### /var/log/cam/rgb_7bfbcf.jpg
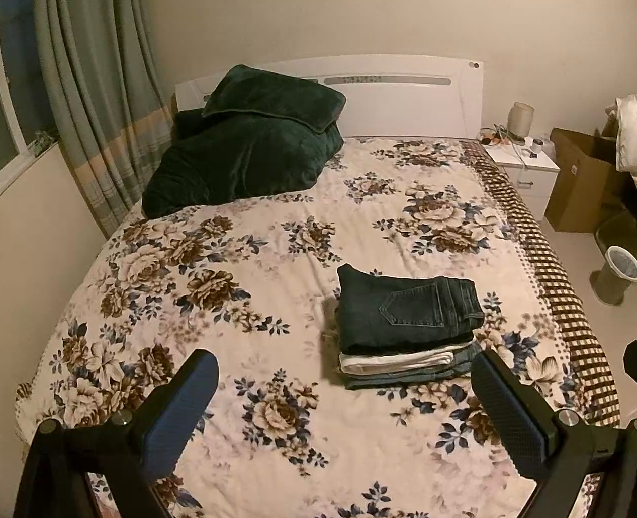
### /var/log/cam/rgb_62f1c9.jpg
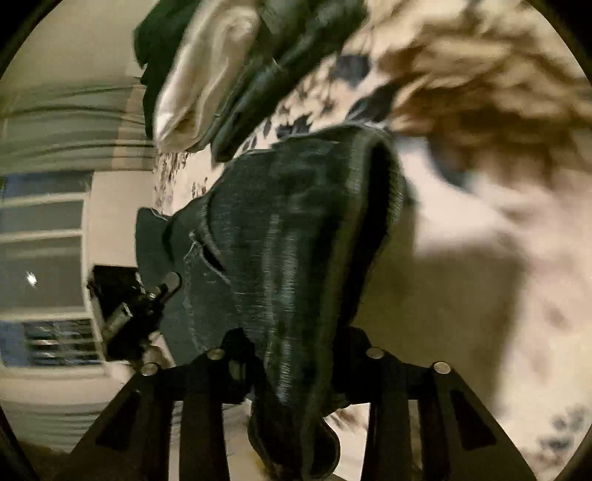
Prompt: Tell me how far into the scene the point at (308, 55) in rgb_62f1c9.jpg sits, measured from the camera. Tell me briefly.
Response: Somewhere near 148 millimeters.

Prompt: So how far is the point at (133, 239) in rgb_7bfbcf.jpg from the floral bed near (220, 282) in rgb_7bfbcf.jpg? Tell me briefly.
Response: Looks like 511 millimeters.

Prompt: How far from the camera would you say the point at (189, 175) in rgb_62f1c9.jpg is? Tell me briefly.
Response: Roughly 440 millimeters from the viewpoint.

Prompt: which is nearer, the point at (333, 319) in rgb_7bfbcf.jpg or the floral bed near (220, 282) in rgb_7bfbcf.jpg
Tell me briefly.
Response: The point at (333, 319) in rgb_7bfbcf.jpg.

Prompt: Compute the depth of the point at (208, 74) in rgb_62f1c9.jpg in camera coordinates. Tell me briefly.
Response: It's roughly 164 millimeters from the lens.

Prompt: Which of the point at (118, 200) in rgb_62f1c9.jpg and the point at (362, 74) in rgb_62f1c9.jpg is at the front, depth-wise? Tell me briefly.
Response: Going with the point at (362, 74) in rgb_62f1c9.jpg.

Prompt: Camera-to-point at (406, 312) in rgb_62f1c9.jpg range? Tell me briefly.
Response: It's 116 millimeters away.

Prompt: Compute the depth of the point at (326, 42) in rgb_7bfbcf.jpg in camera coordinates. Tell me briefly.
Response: About 1334 millimeters from the camera.

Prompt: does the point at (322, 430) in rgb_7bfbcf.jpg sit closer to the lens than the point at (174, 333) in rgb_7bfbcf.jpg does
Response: Yes.

